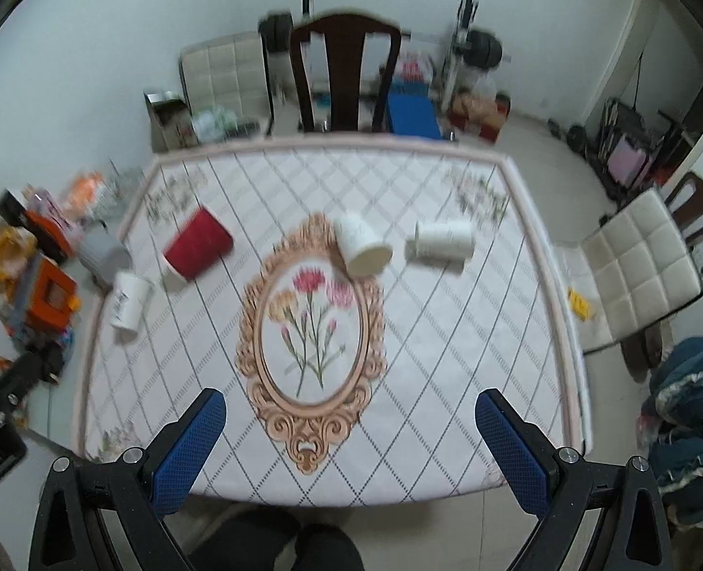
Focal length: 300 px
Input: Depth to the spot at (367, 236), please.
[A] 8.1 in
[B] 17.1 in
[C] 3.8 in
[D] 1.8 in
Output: B
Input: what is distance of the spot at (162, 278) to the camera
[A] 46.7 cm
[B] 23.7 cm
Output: A
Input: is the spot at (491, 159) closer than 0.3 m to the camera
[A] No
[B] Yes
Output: A
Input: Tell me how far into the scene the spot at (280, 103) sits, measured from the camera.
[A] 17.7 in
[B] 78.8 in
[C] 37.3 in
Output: B
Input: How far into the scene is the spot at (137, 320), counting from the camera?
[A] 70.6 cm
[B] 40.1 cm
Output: B
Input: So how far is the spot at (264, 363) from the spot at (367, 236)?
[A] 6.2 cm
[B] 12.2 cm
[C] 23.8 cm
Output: C
